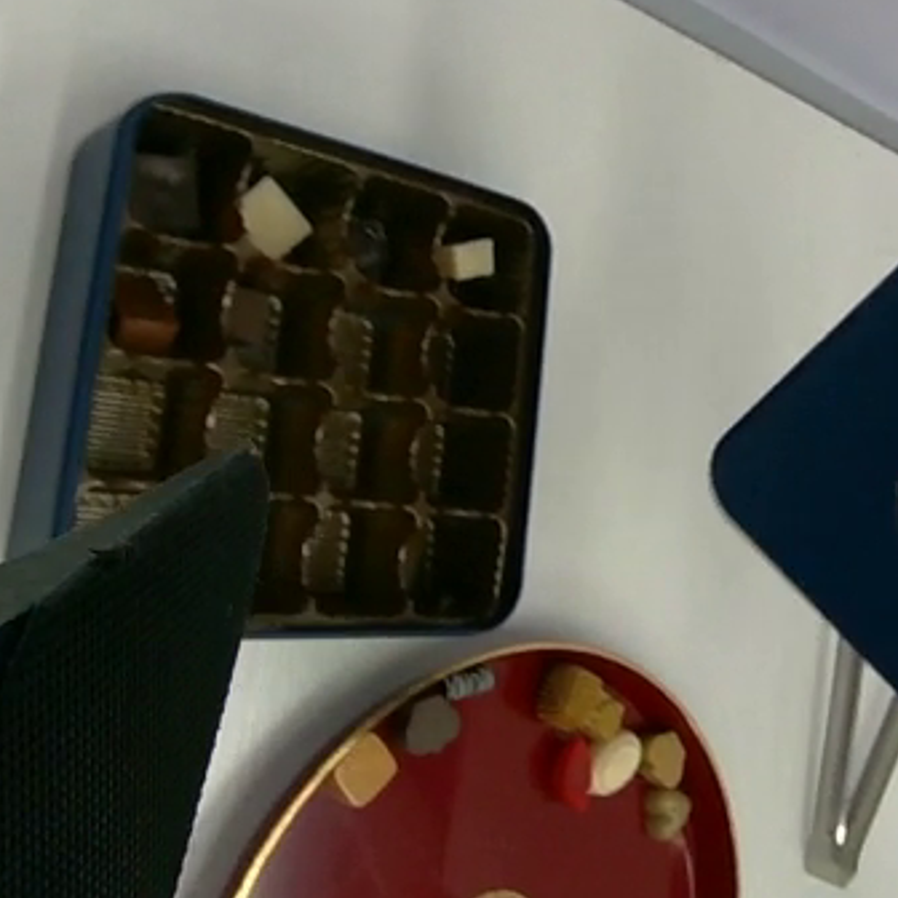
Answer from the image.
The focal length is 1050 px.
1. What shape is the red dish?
The red dish is round.
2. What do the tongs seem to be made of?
They seem to be made of metal.
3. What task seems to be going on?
Sorting small pieces into a compartment tray
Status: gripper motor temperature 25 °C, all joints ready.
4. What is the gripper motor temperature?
The gripper motor temperature is 25 °C.
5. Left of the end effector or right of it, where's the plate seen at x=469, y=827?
It's left for the plate seen at x=469, y=827.
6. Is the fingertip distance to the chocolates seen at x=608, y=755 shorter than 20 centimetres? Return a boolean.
False
